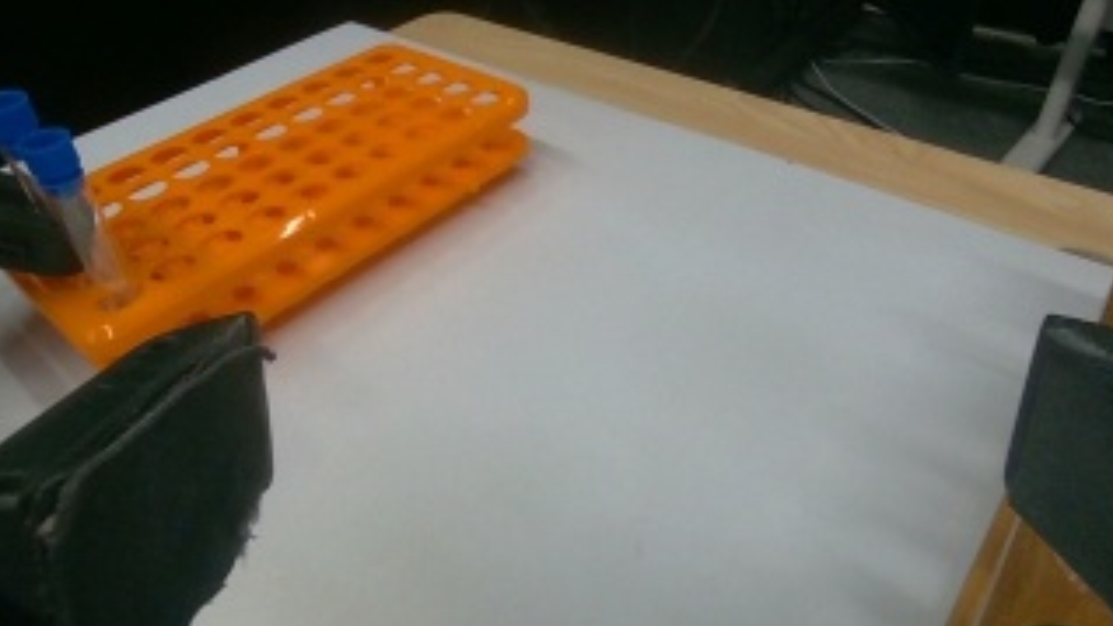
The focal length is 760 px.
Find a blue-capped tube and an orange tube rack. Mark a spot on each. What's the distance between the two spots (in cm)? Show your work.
Blue-capped tube: pixel (47, 148), depth ≈ 25.1 cm
Orange tube rack: pixel (257, 204), depth ≈ 33.8 cm
Difference across the image ≈ 3.7 cm
Depth difference = 33.8 - 25.1 = 8.7 cm
Straight-line distance = √(difference across the image² + depth difference²) = √(3.7² + 8.7²) = 9.5 cm
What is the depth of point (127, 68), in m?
1.075
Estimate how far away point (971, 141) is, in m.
1.610
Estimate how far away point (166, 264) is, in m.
0.311
